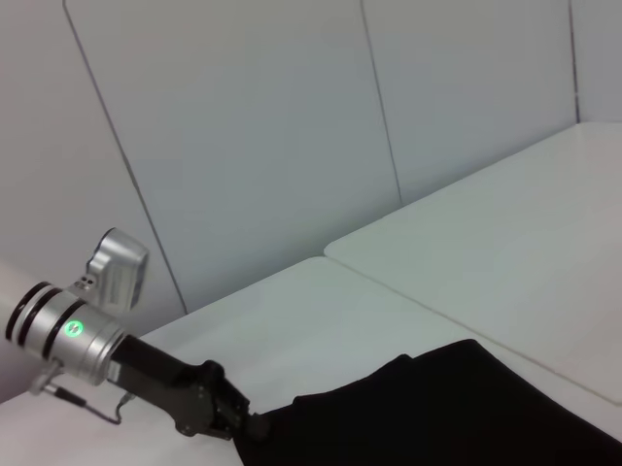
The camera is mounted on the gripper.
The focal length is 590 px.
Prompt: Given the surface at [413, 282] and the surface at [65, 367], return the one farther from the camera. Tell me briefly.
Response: The surface at [413, 282].

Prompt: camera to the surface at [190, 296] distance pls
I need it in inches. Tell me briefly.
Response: 34.0in or so.

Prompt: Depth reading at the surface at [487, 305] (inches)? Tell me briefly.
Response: 25.0in or so.

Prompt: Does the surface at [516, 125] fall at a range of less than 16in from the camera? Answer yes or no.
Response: No

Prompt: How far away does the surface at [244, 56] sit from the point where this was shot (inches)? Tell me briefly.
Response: The depth is 31.2in.

